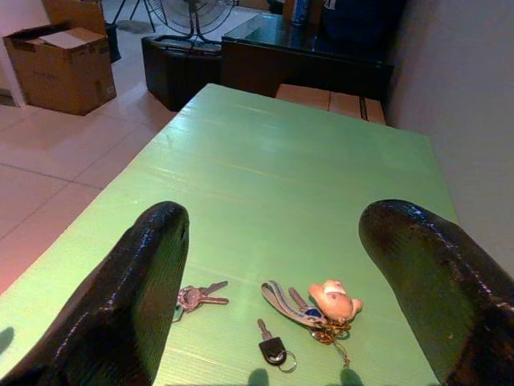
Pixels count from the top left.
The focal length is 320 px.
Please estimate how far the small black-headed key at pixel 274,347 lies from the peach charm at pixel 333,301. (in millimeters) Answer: approximately 63 millimeters
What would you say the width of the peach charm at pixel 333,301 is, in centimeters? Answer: approximately 4.1 centimeters
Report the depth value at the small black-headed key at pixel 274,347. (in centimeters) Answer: approximately 26.2 centimeters
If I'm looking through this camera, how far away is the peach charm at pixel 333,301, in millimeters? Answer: approximately 277 millimeters
